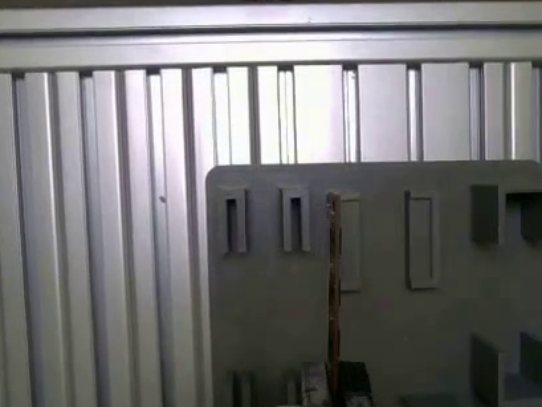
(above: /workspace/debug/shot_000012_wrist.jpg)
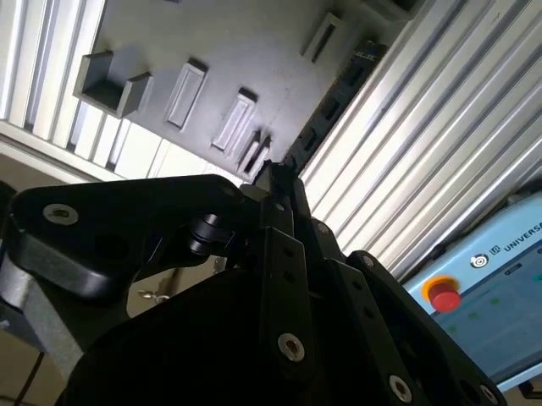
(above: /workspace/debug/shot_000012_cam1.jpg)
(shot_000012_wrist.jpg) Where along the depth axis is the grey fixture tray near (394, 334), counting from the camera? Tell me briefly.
0.316 m from the camera.
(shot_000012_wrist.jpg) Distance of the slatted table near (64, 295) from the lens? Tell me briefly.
Somewhere near 0.319 m.
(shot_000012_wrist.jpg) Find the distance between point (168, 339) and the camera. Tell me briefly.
0.322 m.
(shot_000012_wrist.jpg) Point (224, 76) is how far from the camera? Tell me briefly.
0.320 m.
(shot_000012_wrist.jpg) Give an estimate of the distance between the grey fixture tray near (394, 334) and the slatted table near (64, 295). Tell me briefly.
Estimated: 0.202 m.
